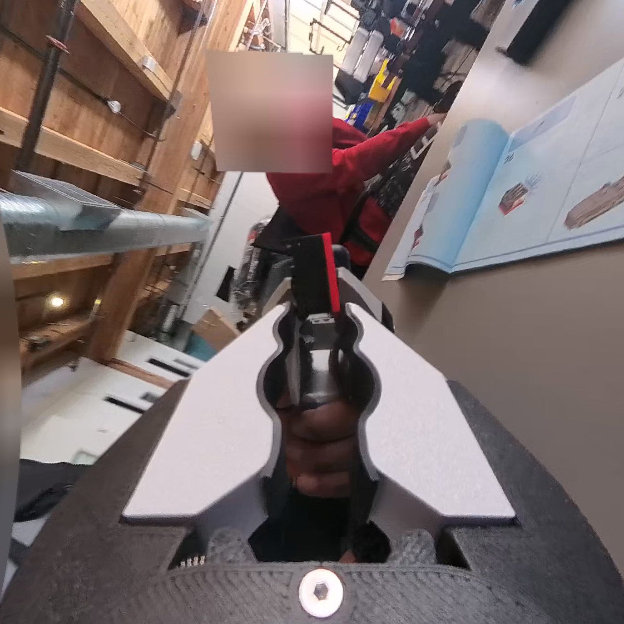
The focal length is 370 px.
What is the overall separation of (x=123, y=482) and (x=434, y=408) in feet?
0.222

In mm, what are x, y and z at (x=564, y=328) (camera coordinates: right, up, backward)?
(121, -9, -172)

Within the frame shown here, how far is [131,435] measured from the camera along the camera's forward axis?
0.253 feet

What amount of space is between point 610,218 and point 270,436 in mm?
195

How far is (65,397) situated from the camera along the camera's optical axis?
15.312 ft

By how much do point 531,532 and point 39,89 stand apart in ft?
12.084

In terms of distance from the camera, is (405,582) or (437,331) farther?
(437,331)

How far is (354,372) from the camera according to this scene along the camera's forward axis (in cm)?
10.7

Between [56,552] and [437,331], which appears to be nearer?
[56,552]

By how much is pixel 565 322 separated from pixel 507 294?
0.176 feet

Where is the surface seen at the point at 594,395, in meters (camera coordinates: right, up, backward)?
(0.114, -0.035, -0.142)

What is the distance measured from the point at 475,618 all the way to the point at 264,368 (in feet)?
0.222

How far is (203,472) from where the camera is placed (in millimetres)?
69

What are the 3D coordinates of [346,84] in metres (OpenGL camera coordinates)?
(0.147, 0.923, -1.600)

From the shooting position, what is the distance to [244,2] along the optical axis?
517.1 centimetres

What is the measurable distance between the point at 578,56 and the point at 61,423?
17.248 ft

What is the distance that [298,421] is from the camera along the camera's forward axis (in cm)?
22.7

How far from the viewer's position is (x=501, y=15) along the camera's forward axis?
1.628 ft

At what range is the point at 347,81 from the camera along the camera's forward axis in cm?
159.7

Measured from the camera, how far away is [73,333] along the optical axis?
16.055 ft
